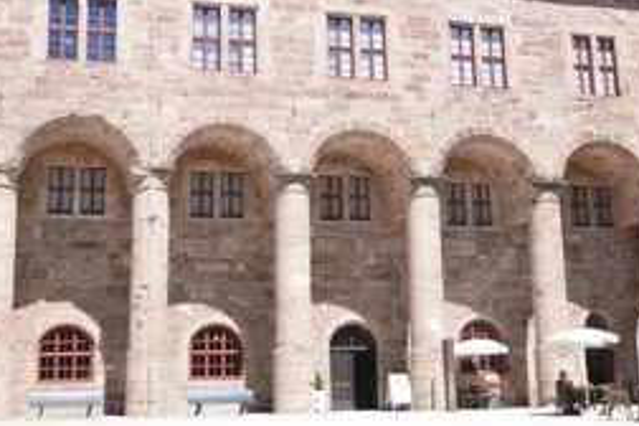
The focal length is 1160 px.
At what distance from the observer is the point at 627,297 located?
1187 inches

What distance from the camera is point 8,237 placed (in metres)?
23.8

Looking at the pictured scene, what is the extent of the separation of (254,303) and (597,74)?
397 inches

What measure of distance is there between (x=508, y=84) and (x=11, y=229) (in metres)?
11.9

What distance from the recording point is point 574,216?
1186 inches

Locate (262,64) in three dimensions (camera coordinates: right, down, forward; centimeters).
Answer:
(-127, -330, 2572)

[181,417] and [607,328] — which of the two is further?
[607,328]

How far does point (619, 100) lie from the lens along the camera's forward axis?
28.4m

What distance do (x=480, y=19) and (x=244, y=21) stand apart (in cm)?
582

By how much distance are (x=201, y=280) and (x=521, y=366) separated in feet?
26.8

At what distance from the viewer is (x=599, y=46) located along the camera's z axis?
28673 millimetres

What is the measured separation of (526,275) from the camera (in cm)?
2925

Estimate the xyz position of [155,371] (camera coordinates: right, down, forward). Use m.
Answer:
(-3.31, 3.18, 24.02)

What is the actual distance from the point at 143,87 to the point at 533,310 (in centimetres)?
1074

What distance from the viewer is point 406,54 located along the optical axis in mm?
26858

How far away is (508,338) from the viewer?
28876 mm

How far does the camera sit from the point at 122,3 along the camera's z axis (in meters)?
25.0

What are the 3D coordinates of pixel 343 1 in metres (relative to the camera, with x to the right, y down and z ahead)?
(0.56, -4.91, 26.60)

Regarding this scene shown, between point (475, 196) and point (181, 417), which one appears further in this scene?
point (475, 196)

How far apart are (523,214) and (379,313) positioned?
4229 millimetres
